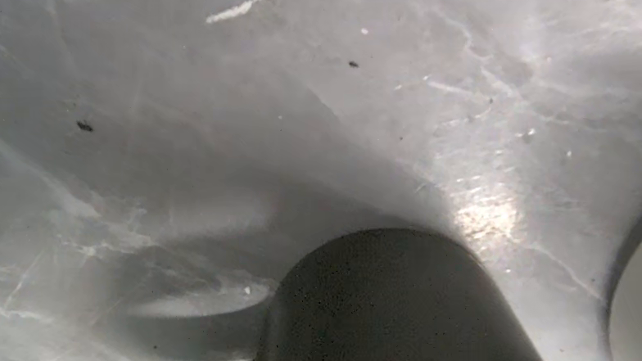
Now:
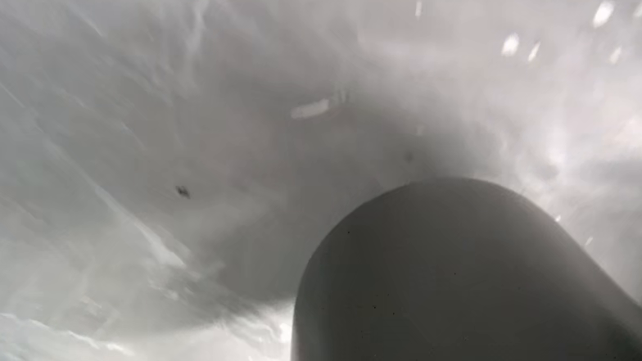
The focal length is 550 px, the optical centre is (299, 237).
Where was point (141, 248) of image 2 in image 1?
[43, 198]
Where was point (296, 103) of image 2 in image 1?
[211, 5]
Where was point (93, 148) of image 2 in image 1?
out of view
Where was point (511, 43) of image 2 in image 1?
out of view
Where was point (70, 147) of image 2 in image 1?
out of view
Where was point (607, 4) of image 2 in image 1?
out of view
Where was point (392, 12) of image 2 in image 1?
out of view
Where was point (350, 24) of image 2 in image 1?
out of view
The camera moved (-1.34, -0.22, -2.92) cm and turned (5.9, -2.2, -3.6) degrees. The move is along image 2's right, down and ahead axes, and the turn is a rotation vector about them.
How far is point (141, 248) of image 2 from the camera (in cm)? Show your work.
Match in image 1: (43, 198)
Lens distortion: small
With the camera's turn undone = (43, 198) rotated by (-5.9, 2.2, 3.6) degrees = (70, 240)
Parallax in x = 70 − 141 = -71 px
Pixels from centre = 70 − 299 = -229 px
Depth = (focal length × move right − pixels from centre × move ahead) / parallax = (550 × (-1.34) − (-229) × (-2.92)) / (-71) = (-737 − 668.68) / (-71) = -1405.68 / (-71) = 19.8 cm
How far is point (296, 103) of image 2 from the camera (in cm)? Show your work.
Match in image 1: (211, 5)
Lens distortion: small, but non-square pixels can throw off triangulation
Estimated depth ≈ 18.1 cm
